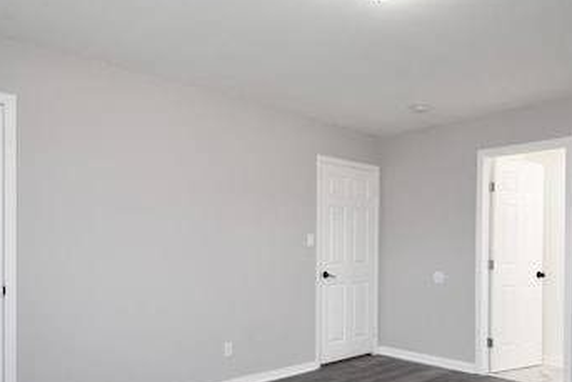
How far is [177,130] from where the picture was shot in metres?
3.98

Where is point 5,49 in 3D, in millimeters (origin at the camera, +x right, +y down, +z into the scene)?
(-1762, -867, 3314)

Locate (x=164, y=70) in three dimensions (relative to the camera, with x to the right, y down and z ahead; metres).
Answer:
(-0.90, -0.87, 3.80)

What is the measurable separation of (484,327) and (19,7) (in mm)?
4440

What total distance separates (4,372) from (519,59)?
13.2 ft

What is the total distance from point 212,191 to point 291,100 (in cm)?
110

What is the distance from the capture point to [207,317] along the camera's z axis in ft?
13.0

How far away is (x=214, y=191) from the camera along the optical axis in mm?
4133

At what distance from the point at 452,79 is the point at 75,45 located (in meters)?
2.71

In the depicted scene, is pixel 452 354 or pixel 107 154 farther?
pixel 452 354

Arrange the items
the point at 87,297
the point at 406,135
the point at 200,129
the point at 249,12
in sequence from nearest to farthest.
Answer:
the point at 249,12, the point at 87,297, the point at 200,129, the point at 406,135

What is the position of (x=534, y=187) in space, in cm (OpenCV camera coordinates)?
(269, -3, 487)

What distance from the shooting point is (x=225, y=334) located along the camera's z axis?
13.3 ft

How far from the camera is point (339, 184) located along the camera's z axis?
520 centimetres

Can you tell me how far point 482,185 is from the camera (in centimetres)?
456

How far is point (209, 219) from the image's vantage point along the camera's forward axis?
407 centimetres

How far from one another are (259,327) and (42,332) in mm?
1794

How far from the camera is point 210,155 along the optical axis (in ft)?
13.6

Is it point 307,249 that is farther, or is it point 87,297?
point 307,249

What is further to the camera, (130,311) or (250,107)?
(250,107)

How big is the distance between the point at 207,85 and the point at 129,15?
3.88 feet

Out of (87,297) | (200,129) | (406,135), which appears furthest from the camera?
(406,135)

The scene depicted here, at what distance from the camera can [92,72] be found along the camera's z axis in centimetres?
362
